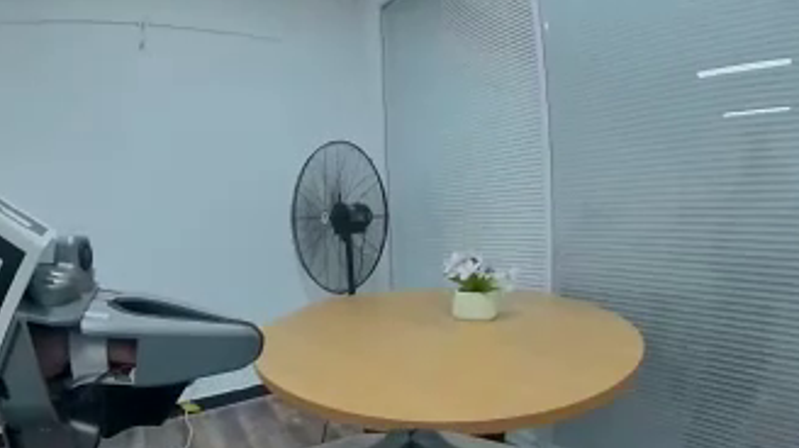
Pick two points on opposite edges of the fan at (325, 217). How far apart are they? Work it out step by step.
Actual size ≈ 51.3 cm
Opposite edges: (291, 217), (388, 217)
Size in pixels = 388 − 291 = 97 px
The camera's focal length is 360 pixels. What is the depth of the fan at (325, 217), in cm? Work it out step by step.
Depth = focal length × actual size / size in pixels = 360 × 51.3 / 97 = 190.4 cm
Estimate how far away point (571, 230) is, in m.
1.264
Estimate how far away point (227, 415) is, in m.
1.770
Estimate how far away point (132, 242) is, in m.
1.571
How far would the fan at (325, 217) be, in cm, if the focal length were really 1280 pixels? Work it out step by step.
Depth = focal length × actual size / size in pixels = 1280 × 51.3 / 97 = 676.9 cm
